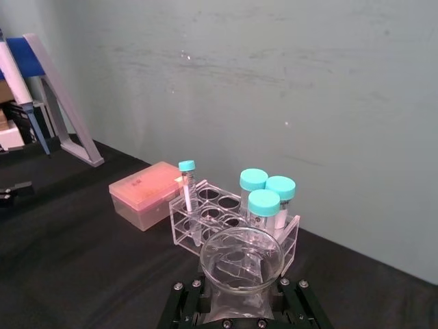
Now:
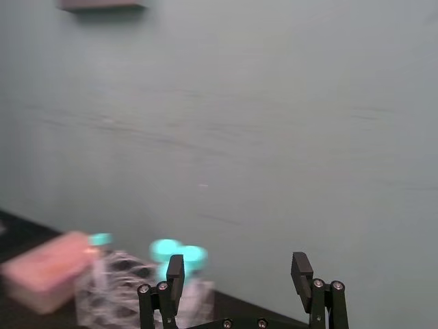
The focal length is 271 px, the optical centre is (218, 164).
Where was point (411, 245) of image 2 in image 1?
out of view
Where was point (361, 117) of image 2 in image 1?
out of view
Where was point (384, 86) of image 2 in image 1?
out of view
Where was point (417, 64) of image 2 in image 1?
out of view
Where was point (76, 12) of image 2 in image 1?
out of view
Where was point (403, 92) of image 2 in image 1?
out of view
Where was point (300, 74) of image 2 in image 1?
out of view
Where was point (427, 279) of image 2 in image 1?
out of view
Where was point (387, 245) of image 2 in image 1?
out of view
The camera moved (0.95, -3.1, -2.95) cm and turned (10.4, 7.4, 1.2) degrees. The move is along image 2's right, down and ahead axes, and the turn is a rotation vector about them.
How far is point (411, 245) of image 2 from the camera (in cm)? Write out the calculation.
Same point in image 1: out of view, so can't triangulate
Depth ~ 47.6 cm
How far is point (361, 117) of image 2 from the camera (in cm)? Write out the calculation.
Same point in image 1: out of view, so can't triangulate
Depth ~ 44.9 cm
